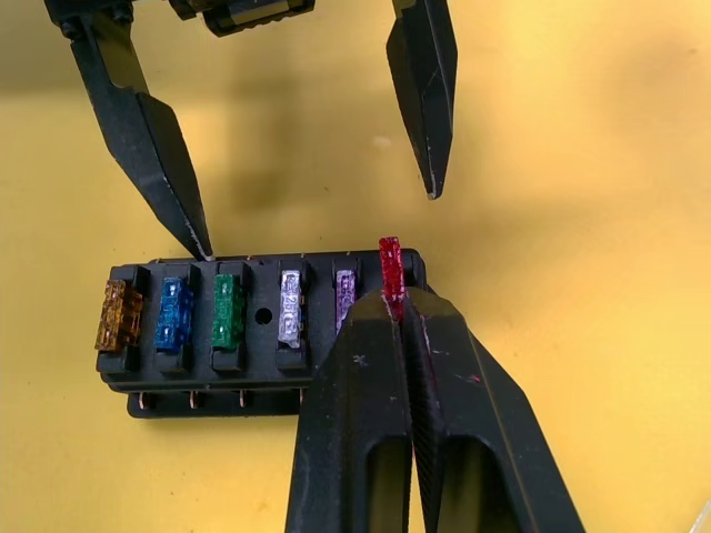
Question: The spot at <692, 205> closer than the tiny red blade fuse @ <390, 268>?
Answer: no

